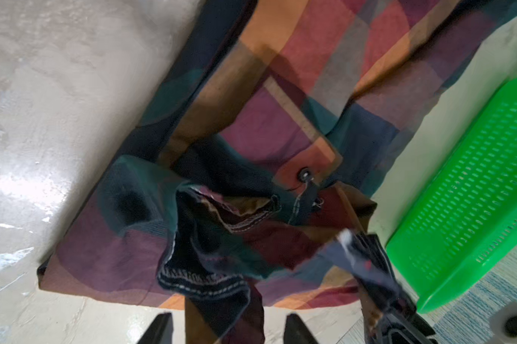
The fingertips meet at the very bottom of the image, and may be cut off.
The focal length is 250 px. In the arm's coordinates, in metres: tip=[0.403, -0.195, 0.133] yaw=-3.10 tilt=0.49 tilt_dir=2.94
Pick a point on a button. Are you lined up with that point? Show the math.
Button: at (303, 175)
Spot straight below the gripper: (149, 173)
Offset right in the image ~ 0.104 m
Offset up in the image ~ -0.005 m
Image right, in the arm's axes = (cos(yaw), sin(yaw)) = (cos(-3.10), sin(-3.10)) = (-0.999, -0.042)
Image up, in the arm's axes = (-sin(yaw), cos(yaw)) = (0.042, -0.999)
Move = offset right * image right + offset up * image up = 0.104 * (-0.999, -0.042) + (-0.005) * (0.042, -0.999) = (-0.104, 0.001) m
Goal = tip + move = (0.403, -0.195) + (-0.104, 0.001) = (0.299, -0.194) m
Distance to move = sqrt((-0.104)**2 + 0.001**2) = 0.104 m
Lined up (within 0.02 m)? 0.104 >= 0.02, so no
